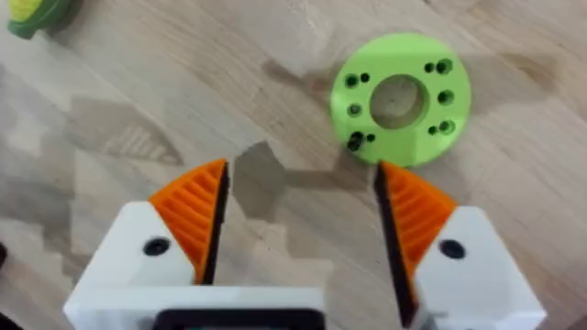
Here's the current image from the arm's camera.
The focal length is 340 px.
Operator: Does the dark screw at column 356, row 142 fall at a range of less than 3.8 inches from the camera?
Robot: no
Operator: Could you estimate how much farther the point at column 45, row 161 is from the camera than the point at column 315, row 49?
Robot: about 1.9 inches
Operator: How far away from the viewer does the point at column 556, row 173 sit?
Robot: about 9.2 inches
